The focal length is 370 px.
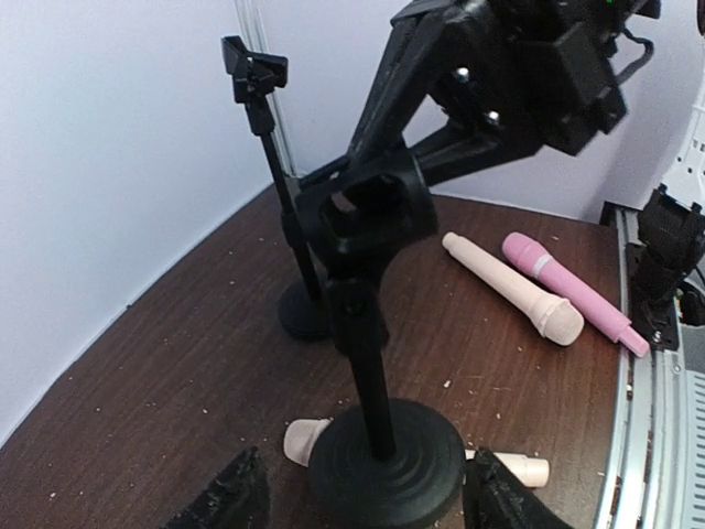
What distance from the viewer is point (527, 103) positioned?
0.385 feet

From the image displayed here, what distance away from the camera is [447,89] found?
5.01 inches

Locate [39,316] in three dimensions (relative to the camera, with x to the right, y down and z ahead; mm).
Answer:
(-506, 65, 428)

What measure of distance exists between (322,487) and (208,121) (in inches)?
26.69

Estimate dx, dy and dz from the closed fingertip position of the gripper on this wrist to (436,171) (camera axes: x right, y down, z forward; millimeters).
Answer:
(28, -94, 46)

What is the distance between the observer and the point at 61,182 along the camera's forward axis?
0.43 meters

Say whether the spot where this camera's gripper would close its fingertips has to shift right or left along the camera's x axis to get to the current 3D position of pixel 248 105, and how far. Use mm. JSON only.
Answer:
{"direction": "left", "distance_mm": 102}

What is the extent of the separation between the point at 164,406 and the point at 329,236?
1.289ft

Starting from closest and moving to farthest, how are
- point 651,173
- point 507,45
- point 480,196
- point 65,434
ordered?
1. point 507,45
2. point 65,434
3. point 651,173
4. point 480,196

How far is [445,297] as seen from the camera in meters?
0.47

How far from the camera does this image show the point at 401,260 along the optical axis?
533 mm

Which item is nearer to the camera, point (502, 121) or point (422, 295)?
point (502, 121)

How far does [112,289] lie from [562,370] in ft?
2.23

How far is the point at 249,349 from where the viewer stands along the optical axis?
44.6 centimetres

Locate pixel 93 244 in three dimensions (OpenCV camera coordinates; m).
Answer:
(-0.442, -0.052, 0.500)

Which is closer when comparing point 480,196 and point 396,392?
point 396,392

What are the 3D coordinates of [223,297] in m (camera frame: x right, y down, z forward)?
(-0.209, 0.032, 0.533)

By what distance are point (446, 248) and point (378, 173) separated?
1.359 ft

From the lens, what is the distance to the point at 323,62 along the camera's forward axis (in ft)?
2.15

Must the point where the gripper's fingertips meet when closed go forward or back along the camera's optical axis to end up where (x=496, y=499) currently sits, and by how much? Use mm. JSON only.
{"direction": "back", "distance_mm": 26}

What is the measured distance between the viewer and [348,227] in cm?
13.1

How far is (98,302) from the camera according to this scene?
20.60 inches

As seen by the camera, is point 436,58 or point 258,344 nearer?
point 436,58

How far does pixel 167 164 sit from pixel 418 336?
1.741ft

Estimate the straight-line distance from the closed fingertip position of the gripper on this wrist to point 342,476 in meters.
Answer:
0.16

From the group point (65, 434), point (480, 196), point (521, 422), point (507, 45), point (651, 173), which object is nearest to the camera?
point (507, 45)

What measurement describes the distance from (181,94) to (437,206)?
0.52 metres
